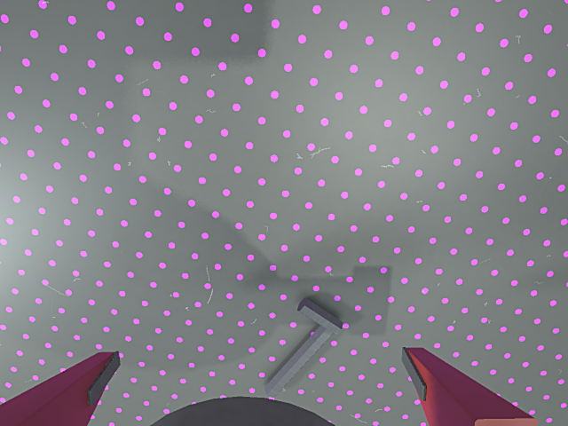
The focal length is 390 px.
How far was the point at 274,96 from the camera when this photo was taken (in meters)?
0.146

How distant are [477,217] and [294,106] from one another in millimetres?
88

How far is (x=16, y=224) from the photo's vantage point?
16.4 centimetres

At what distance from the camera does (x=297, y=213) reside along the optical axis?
161mm

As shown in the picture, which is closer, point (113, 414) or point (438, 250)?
point (438, 250)

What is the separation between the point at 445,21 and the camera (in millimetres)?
137

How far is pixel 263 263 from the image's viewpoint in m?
0.169

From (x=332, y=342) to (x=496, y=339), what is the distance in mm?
76

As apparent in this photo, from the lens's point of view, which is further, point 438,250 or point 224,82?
point 438,250

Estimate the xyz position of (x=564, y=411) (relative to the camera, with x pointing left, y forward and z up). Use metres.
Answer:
(-0.139, 0.194, -0.098)

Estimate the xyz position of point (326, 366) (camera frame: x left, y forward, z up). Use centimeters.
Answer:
(-2.0, 18.7, -7.3)

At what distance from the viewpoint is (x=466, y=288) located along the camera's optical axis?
17.2cm

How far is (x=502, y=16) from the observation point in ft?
0.448

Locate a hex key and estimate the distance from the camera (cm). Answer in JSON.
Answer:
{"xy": [307, 347], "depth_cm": 17.6}

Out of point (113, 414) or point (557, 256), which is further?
point (113, 414)

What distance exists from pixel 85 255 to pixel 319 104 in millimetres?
117

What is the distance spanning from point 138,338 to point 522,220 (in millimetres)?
177

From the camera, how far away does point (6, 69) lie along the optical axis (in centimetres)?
14.4
